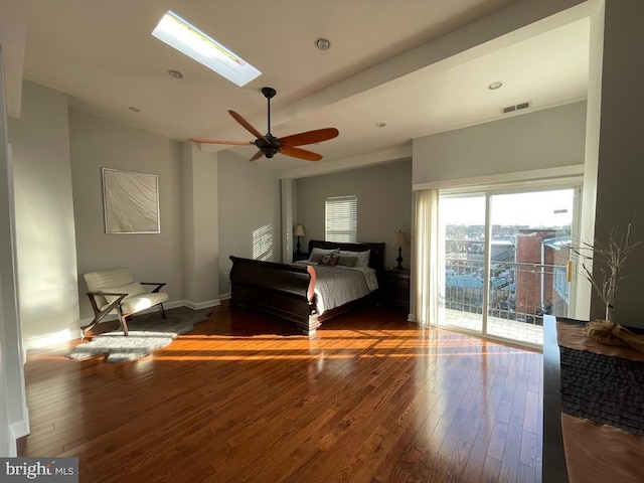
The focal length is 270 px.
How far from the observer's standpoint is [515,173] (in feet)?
10.4

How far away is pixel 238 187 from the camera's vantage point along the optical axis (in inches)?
221

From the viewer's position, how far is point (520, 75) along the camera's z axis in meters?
2.48

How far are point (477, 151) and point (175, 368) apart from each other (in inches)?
170

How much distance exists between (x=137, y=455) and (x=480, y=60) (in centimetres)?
387

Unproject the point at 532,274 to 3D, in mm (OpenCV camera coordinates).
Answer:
(2596, 403, 3299)

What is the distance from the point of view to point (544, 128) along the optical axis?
299cm

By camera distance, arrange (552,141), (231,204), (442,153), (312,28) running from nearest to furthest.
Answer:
(312,28), (552,141), (442,153), (231,204)

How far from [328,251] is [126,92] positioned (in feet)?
13.5

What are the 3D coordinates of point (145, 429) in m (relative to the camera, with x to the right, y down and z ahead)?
(-1.25, 1.32, 1.89)

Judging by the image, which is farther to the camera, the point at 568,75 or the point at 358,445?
the point at 568,75

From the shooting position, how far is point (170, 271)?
187 inches

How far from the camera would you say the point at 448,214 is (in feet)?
12.9

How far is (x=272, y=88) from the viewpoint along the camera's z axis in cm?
290

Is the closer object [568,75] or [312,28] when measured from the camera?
[312,28]

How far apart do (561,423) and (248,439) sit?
5.78 feet

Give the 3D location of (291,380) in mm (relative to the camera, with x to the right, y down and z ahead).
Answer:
(-287, 1305, 2510)

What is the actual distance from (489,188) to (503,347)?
1.97 meters

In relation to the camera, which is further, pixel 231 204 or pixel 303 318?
pixel 231 204

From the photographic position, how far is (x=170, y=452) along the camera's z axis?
170 centimetres

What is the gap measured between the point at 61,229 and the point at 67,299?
0.88 m

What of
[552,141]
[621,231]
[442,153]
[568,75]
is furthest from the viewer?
[442,153]

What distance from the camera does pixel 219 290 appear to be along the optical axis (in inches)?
208
